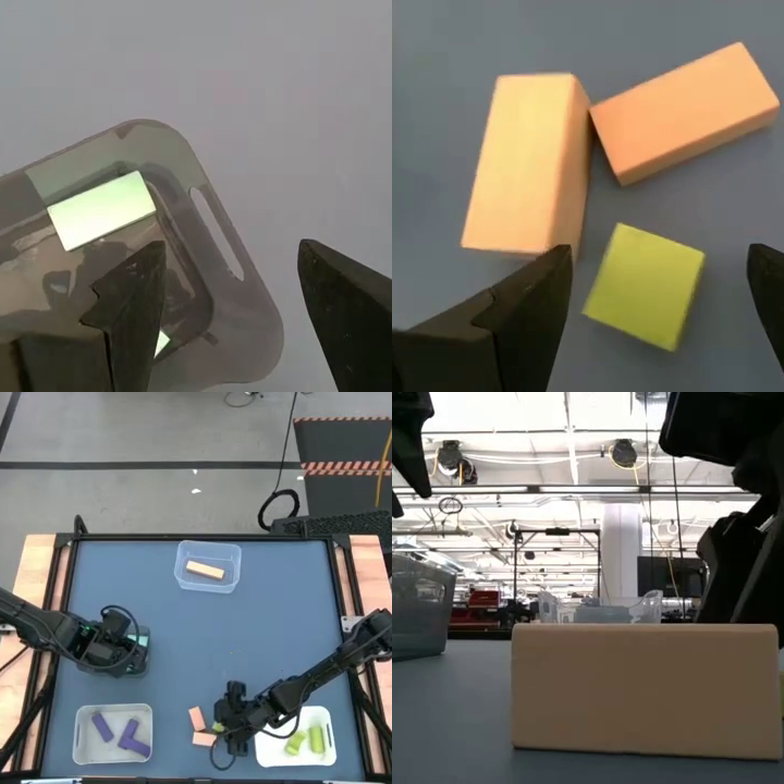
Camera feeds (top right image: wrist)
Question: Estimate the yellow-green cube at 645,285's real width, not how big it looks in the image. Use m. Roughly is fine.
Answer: I'd put it at 0.03 m.

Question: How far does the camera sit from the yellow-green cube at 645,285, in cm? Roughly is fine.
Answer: Maybe 10 cm.

